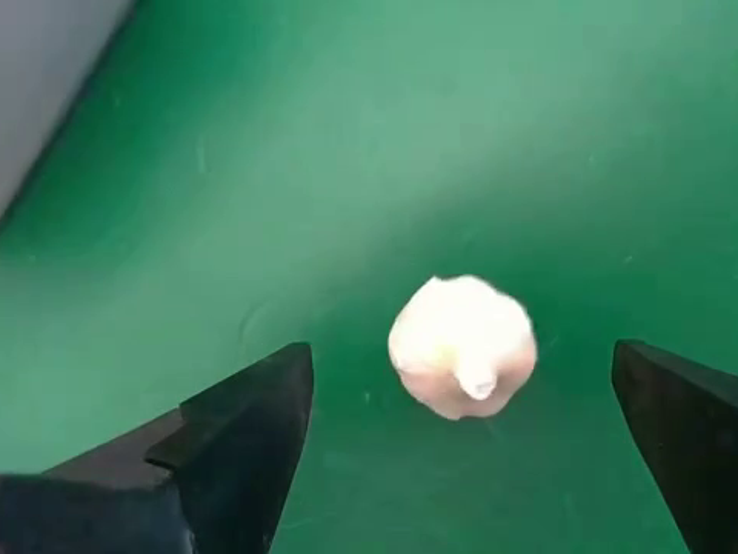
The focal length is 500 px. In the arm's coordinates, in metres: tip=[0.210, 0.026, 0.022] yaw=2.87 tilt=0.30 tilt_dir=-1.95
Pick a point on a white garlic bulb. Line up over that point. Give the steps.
White garlic bulb: at (460, 347)
Spot straight below the gripper: (456, 362)
Gap right in the picture ≈ 0.001 m
Gap up in the picture ≈ 0.002 m
Picture right, in the arm's axes = (cos(yaw), sin(yaw)) = (cos(2.87), sin(2.87)) = (-0.963, 0.268)
Picture up, in the arm's axes = (-sin(yaw), cos(yaw)) = (-0.268, -0.963)
Move = gap right × picture right + gap up × picture up = 0.001 × (-0.963, 0.268) + 0.002 × (-0.268, -0.963) = (-0.001, -0.002) m
Goal = tip + move = (0.210, 0.026) + (-0.001, -0.002) = (0.209, 0.024) m
Length of the move = √((-0.001)² + (-0.002)²) = 0.002 m
Lined up to begin with (within 0.02 m)? 0.002 < 0.02, so yes
